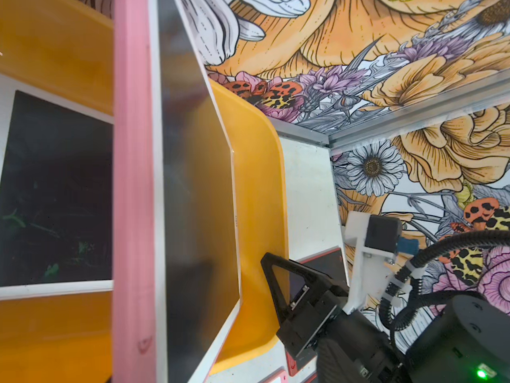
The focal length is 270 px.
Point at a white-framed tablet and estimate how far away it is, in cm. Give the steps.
Pixel: (20, 238)
Opposite edges: (14, 298), (57, 96)
Size in the image = √((57 - 14)² + (298 - 96)²) = 207 px
Physical size ≈ 15.0 cm
Depth = focal length · physical size / size in the image = 270 · 15.0 / 207 = 19.6 cm
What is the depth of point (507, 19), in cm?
32.2
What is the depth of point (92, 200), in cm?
23.4
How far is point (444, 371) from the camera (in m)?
0.17
